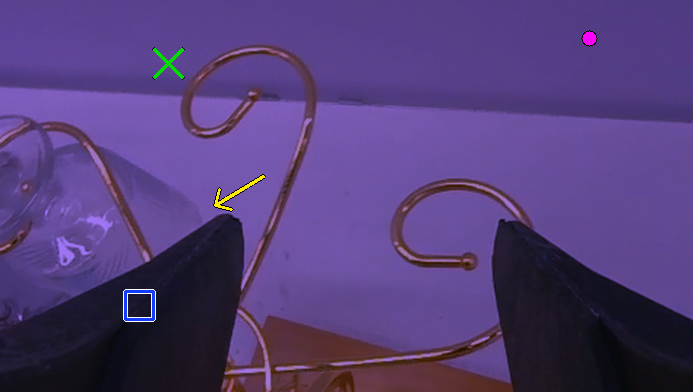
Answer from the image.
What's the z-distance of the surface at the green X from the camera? Approximately 0.633 metres.
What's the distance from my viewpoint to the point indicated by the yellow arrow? Approximately 0.619 metres.
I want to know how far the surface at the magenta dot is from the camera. Approximately 0.478 metres.
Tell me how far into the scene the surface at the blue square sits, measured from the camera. Approximately 0.091 metres.
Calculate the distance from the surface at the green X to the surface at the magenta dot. Approximately 0.398 metres.
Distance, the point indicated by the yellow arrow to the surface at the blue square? Approximately 0.537 metres.
